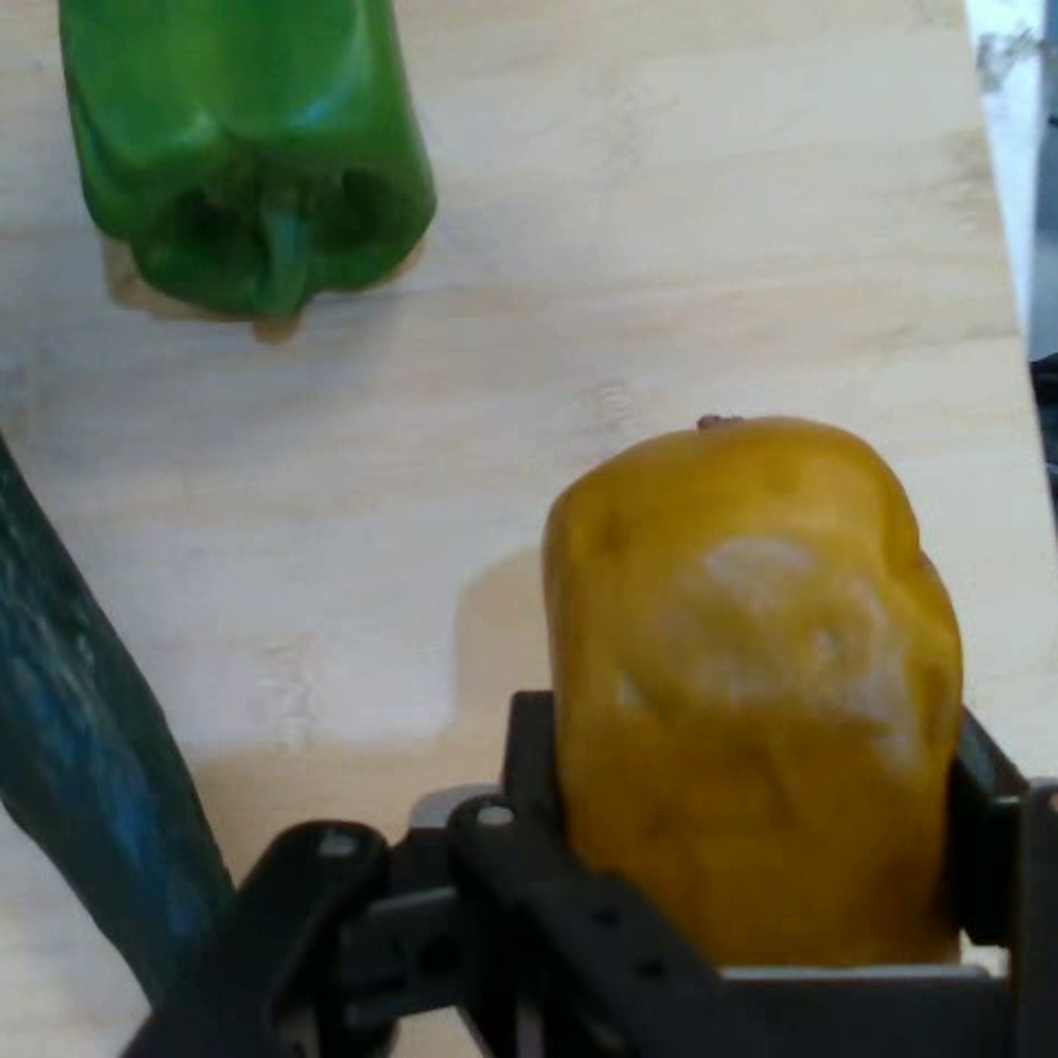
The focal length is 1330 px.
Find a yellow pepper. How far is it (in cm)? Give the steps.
Position in the image: (759, 649)
Opposite edges: (558, 706), (959, 681)
Apparent span = √((959 − 558)² + (706 − 681)²) = 402 px
True span ≈ 4.4 cm
Distance from the camera = focal length × true span / apparent span = 1330 × 4.4 / 402 = 14.6 cm
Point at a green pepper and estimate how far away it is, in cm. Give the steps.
Position in the image: (250, 144)
Opposite edges: (80, 158), (426, 158)
Apparent span = 426 − 80 = 346 px
True span ≈ 6.1 cm
Distance from the camera = focal length × true span / apparent span = 1330 × 6.1 / 346 = 23.4 cm
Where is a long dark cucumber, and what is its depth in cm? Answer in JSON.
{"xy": [49, 704], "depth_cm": 24.2}
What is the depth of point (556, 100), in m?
0.295
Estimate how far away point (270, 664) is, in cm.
27.3
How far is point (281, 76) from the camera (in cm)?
22.9
